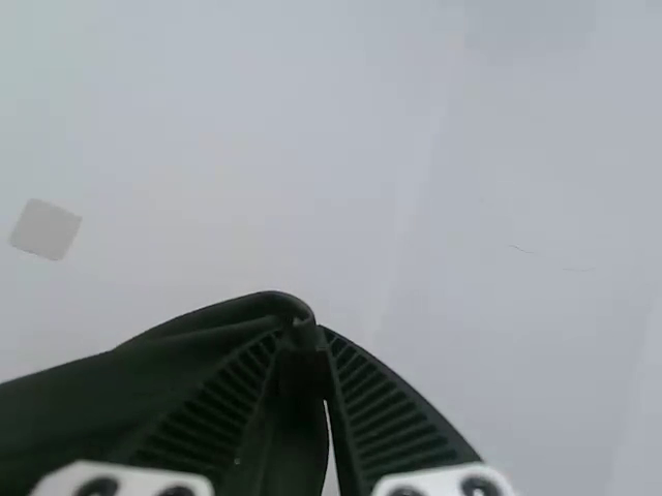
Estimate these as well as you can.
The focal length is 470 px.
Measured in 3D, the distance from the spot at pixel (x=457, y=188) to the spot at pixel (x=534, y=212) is 9.4 cm.
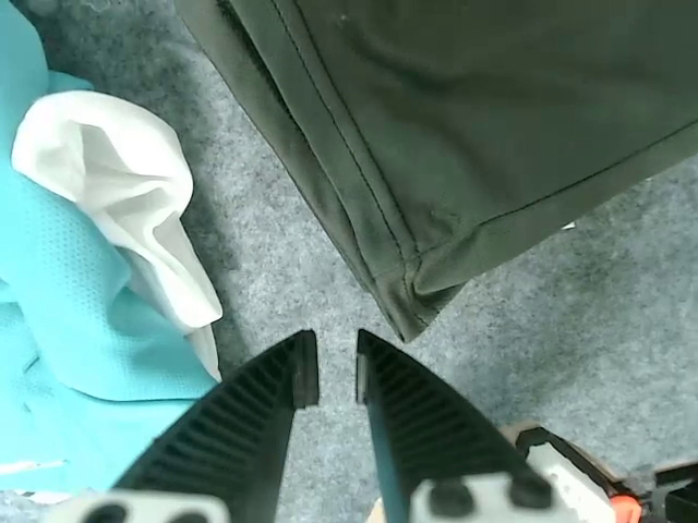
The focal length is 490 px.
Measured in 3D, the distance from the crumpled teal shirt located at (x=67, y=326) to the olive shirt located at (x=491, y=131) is 15.4 cm.
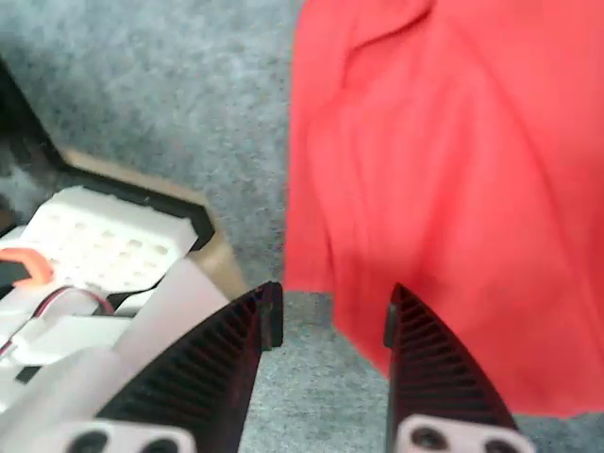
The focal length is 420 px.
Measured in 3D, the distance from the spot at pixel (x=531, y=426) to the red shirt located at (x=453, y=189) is 13.4 cm.
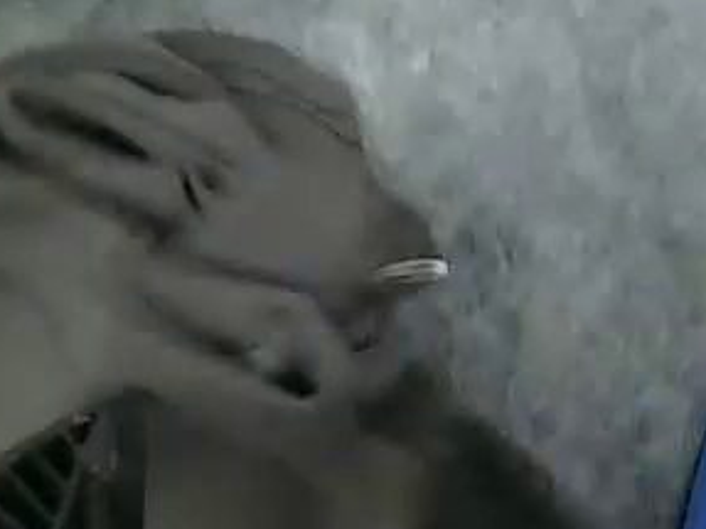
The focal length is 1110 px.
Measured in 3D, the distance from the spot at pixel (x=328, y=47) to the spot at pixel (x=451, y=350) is 8.1 cm.
